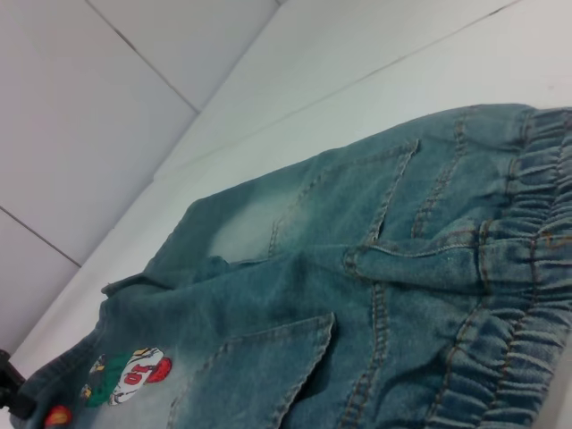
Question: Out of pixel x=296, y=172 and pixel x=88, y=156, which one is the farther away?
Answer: pixel x=88, y=156

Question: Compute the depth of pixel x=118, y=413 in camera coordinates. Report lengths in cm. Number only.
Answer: 45.6

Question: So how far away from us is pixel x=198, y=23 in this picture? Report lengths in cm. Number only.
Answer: 112.6

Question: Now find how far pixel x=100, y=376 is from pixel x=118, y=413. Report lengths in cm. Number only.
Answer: 9.8

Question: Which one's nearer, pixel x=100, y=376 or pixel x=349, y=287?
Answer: pixel x=349, y=287

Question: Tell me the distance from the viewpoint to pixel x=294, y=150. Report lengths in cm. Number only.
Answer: 59.4

